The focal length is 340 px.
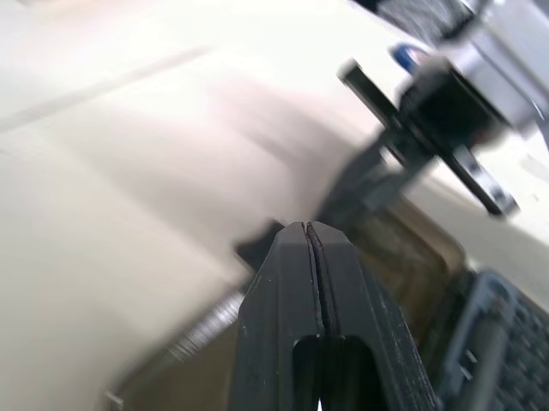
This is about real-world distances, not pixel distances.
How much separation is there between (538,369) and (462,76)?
0.159 m

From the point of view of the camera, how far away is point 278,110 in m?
0.275

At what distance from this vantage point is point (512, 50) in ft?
0.382

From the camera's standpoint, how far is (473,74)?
131mm

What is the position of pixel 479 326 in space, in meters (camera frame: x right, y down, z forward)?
(0.112, 0.065, 0.181)

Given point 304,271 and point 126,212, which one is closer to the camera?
point 304,271

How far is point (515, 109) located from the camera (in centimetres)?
13.0

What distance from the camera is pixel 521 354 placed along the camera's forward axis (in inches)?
7.04

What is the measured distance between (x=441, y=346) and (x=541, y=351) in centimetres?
6.9

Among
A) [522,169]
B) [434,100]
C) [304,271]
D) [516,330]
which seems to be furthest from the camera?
[522,169]

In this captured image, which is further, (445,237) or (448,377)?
(445,237)

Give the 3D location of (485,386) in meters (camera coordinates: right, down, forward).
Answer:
(0.100, 0.085, 0.158)

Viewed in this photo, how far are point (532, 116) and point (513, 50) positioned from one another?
1.13 inches

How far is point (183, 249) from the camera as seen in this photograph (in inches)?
6.36

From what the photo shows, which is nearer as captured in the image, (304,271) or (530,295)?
(304,271)

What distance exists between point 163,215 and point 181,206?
0.011 meters

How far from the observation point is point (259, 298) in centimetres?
6.4

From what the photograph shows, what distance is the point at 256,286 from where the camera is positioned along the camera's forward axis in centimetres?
6.9

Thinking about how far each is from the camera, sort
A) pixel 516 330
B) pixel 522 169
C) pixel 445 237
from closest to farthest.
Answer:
pixel 516 330 < pixel 445 237 < pixel 522 169

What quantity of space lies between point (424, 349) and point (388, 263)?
51 millimetres

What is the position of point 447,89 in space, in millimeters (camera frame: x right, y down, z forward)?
(76, -53, 146)

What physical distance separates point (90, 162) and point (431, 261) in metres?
0.210

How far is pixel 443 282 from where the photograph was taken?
0.204 meters
